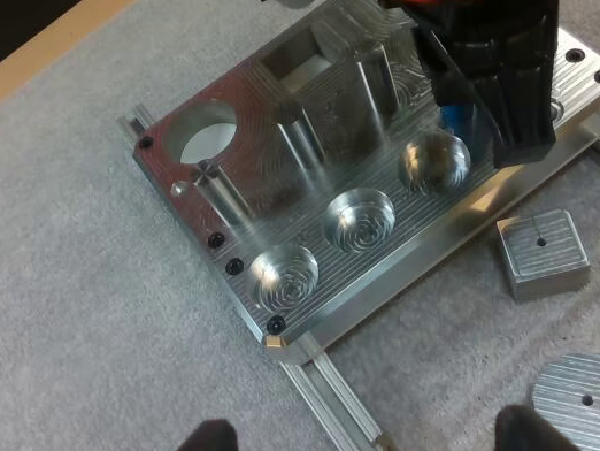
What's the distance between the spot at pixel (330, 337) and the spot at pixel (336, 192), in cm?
I'd say 8.1 centimeters.
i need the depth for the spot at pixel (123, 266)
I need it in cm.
Maybe 48.7 centimeters.
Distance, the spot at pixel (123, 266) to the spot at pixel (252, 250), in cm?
They're about 13.4 centimeters apart.
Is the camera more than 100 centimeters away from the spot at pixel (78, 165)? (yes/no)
no
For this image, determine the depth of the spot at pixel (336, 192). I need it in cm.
Somewhere near 39.5 centimeters.
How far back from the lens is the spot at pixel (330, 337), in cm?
Maybe 38.2 centimeters.
